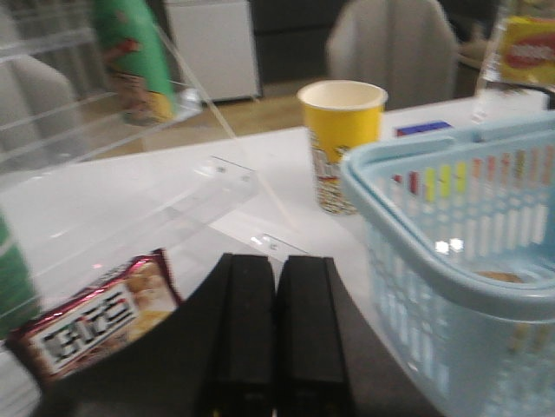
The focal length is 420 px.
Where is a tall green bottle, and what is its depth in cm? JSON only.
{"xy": [133, 56], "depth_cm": 45.7}
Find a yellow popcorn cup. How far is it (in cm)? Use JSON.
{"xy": [342, 109], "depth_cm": 55.6}
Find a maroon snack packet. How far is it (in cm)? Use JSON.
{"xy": [116, 308], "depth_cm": 36.8}
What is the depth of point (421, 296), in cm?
34.2
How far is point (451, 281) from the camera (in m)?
0.259
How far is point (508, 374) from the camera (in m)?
0.312
